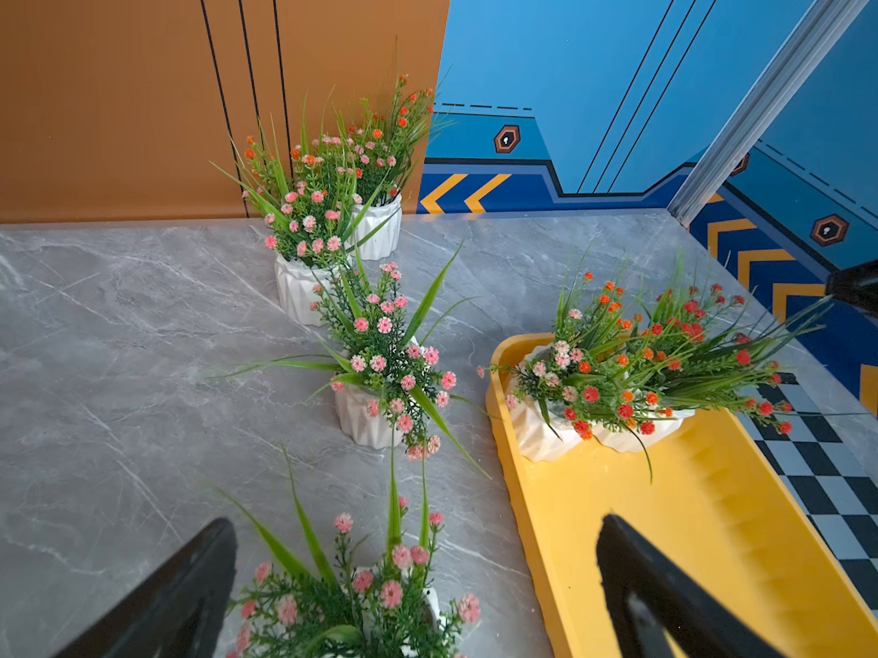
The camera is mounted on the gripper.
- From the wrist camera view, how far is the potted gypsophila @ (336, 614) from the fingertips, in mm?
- The gap is 142 mm.
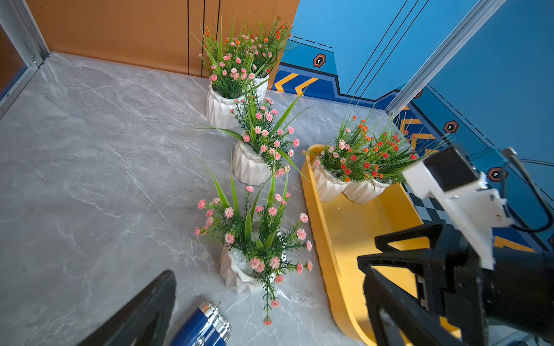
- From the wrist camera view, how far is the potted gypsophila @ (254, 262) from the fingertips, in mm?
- The gap is 128 mm.
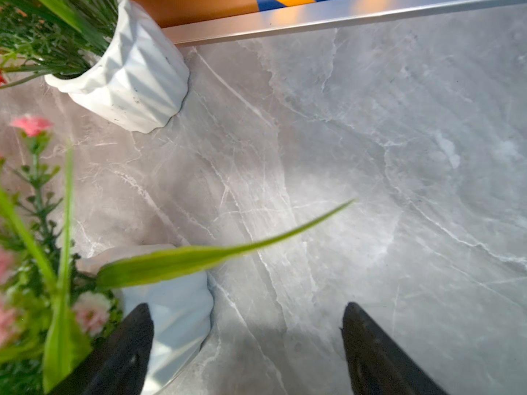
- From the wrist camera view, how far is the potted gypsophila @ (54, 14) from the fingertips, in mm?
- The gap is 183 mm.
